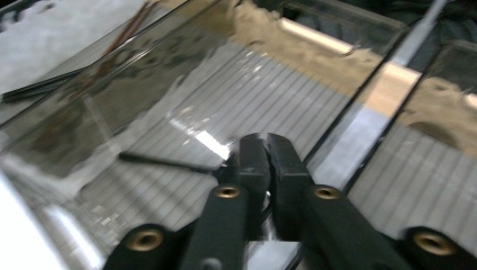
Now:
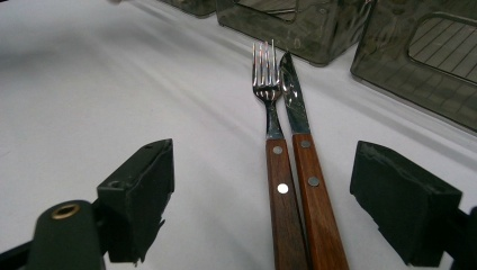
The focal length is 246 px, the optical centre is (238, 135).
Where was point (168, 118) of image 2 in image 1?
out of view
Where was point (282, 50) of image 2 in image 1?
out of view
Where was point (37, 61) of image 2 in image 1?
out of view
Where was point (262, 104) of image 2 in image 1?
out of view
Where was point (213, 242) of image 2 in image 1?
out of view
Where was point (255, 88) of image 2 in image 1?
out of view
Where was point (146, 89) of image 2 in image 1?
out of view
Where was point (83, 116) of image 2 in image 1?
out of view
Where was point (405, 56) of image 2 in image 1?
out of view
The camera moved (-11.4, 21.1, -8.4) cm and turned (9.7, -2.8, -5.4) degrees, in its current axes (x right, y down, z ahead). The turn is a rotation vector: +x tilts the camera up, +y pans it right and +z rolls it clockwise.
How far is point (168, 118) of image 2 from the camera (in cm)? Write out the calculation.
Same point in image 1: out of view, so can't triangulate
Depth ≈ 19.1 cm
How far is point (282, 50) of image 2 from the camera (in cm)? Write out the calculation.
Same point in image 1: out of view, so can't triangulate
Depth ≈ 23.9 cm
